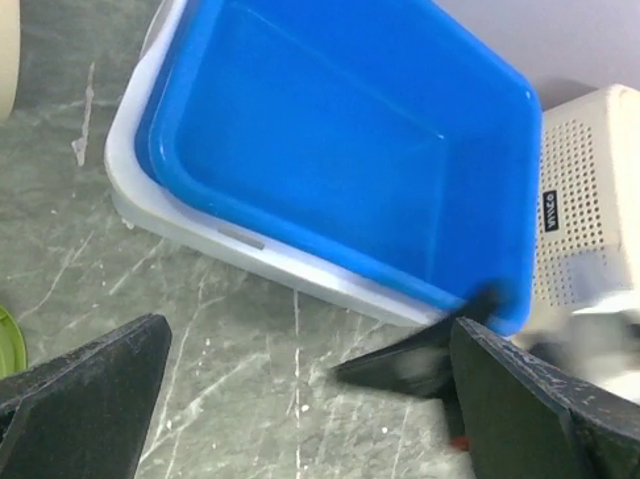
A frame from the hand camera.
In this photo, of pixel (410, 159) and pixel (227, 342), the more distant one is pixel (410, 159).
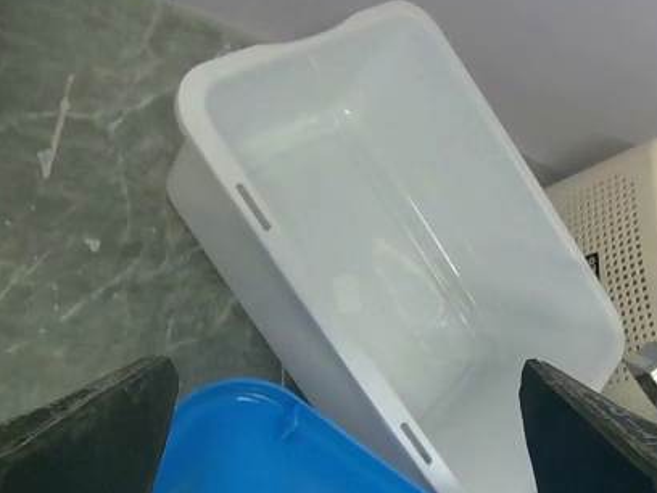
In this photo, of pixel (87, 311) and pixel (469, 321), the more distant one is pixel (469, 321).
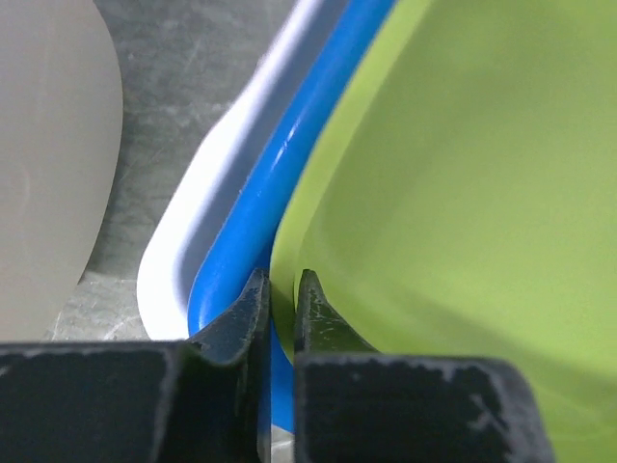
In this photo, of pixel (219, 84) and pixel (187, 244), the more distant one is pixel (219, 84).
